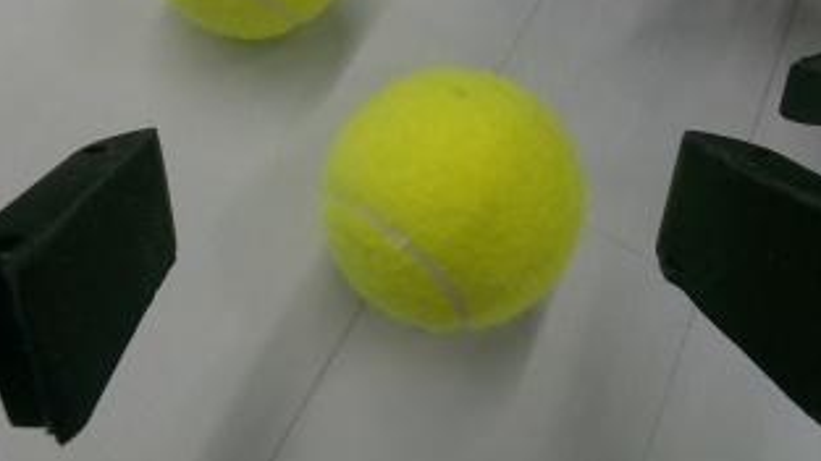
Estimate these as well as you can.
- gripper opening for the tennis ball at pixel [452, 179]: 6 centimeters
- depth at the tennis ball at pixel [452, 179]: 12 centimeters
